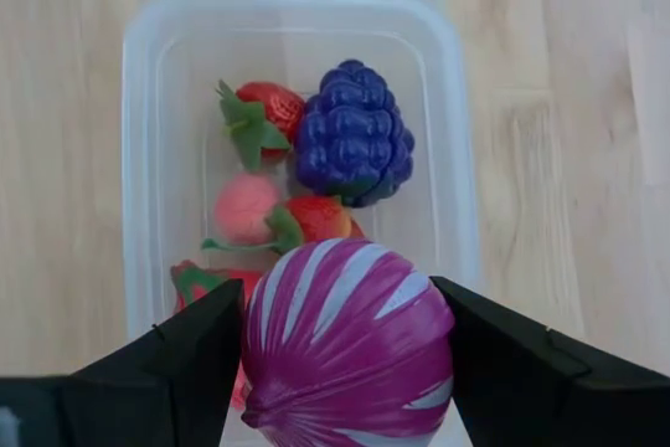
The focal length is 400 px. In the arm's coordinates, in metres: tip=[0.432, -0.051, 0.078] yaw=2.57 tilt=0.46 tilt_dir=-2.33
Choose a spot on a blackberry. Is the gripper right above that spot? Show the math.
Blackberry: pixel (352, 132)
Going straight down, the gripper lands at: (334, 295)
Error right in the image ≈ 0.014 m
Error up in the image ≈ 0.058 m
Image right, in the arm's axes = (cos(yaw), sin(yaw)) = (cos(2.57), sin(2.57)) = (-0.841, 0.541)
Image up, in the arm's axes = (-sin(yaw), cos(yaw)) = (-0.541, -0.841)
Move = error right × image right + error up × image up = 0.014 × (-0.841, 0.541) + 0.058 × (-0.541, -0.841) = (-0.043, -0.041) m
New position = tip + move = (0.432, -0.051) + (-0.043, -0.041) = (0.389, -0.092) m
Distance to move = √((-0.043)² + (-0.041)²) = 0.059 m
Lined up (within 0.02 m)? 0.059 ≥ 0.02, so no
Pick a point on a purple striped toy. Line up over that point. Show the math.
Purple striped toy: pixel (346, 334)
Going straight down, the gripper lands at: (334, 295)
Error right in the image ≈ -0.003 m
Error up in the image ≈ -0.006 m
Image right, in the arm's axes = (cos(yaw), sin(yaw)) = (cos(2.57), sin(2.57)) = (-0.841, 0.541)
Image up, in the arm's axes = (-sin(yaw), cos(yaw)) = (-0.541, -0.841)
Move = error right × image right + error up × image up = -0.003 × (-0.841, 0.541) + (-0.006) × (-0.541, -0.841) = (0.006, 0.003) m
New position = tip + move = (0.432, -0.051) + (0.006, 0.003) = (0.438, -0.048) m
Distance to move = √(0.006² + 0.003²) = 0.007 m
Lined up before moving (within 0.02 m)? 0.007 < 0.02, so yes
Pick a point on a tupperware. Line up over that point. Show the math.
Tupperware: pixel (140, 148)
Going straight down, the gripper lands at: (334, 295)
Error right in the image ≈ -0.075 m
Error up in the image ≈ 0.061 m
Image right, in the arm's axes = (cos(yaw), sin(yaw)) = (cos(2.57), sin(2.57)) = (-0.841, 0.541)
Image up, in the arm's axes = (-sin(yaw), cos(yaw)) = (-0.541, -0.841)
Move = error right × image right + error up × image up = -0.075 × (-0.841, 0.541) + 0.061 × (-0.541, -0.841) = (0.030, -0.092) m
New position = tip + move = (0.432, -0.051) + (0.030, -0.092) = (0.462, -0.143) m
Distance to move = √(0.030² + (-0.092)²) = 0.097 m
Lined up before moving (within 0.02 m)? 0.097 ≥ 0.02, so no
